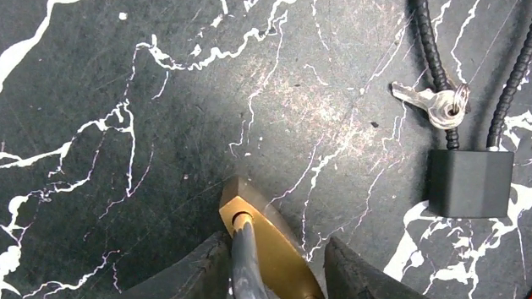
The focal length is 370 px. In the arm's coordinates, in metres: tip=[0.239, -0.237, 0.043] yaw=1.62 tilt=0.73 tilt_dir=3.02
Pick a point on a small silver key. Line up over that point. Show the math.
Small silver key: pixel (445, 108)
Where the gripper would land: (275, 243)
Offset right in the picture: about 0.076 m
Offset up in the picture: about 0.055 m
Picture right, in the arm's axes = (cos(yaw), sin(yaw)) = (cos(1.62), sin(1.62)) = (-0.049, 0.999)
Picture up, in the arm's axes = (-sin(yaw), cos(yaw)) = (-0.999, -0.049)
Move = offset right * picture right + offset up * picture up = 0.076 * (-0.049, 0.999) + 0.055 * (-0.999, -0.049) = (-0.059, 0.073) m
New position = tip + move = (0.239, -0.237) + (-0.059, 0.073) = (0.180, -0.164) m
Length of the move = sqrt((-0.059)^2 + 0.073^2) = 0.094 m
Lined up to begin with (within 0.02 m)? 0.094 >= 0.02, so no
